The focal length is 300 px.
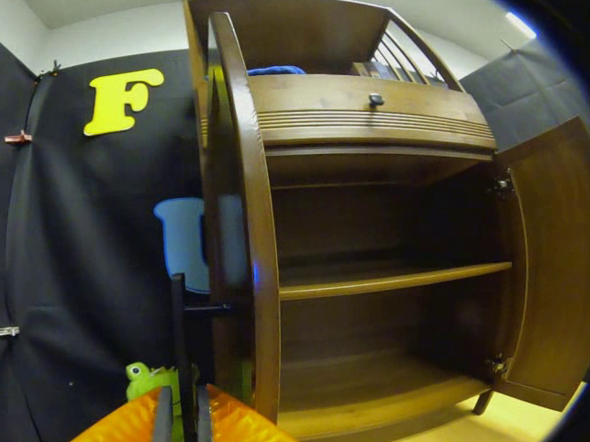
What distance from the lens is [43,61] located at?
0.748 meters

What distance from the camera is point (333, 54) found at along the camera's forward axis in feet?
2.724

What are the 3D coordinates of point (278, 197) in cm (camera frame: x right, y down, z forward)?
(-4.3, -7.2, 80.5)

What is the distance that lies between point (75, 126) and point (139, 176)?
1.090 ft

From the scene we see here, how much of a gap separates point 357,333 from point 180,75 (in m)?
1.146

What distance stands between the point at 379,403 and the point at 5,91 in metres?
1.414

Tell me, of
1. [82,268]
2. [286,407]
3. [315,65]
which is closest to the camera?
[286,407]

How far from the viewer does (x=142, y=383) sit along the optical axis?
1.302 feet

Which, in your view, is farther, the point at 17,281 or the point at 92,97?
the point at 92,97

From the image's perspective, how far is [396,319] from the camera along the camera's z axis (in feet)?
2.717

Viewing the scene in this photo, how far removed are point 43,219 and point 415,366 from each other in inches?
47.19

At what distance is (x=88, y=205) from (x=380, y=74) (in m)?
0.991

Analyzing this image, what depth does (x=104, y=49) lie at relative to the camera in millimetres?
888

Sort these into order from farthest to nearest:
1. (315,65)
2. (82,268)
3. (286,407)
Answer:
1. (315,65)
2. (82,268)
3. (286,407)

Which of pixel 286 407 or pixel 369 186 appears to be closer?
pixel 286 407

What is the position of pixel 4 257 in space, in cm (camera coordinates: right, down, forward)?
(-79.9, 10.0, 51.4)

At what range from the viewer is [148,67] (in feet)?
2.924

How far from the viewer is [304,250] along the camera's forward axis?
808 mm

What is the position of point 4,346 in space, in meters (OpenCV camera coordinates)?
(-0.763, 0.397, 0.432)

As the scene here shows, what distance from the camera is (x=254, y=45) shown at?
2.478 ft

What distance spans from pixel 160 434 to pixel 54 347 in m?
0.916

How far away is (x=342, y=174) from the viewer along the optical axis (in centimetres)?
65.9
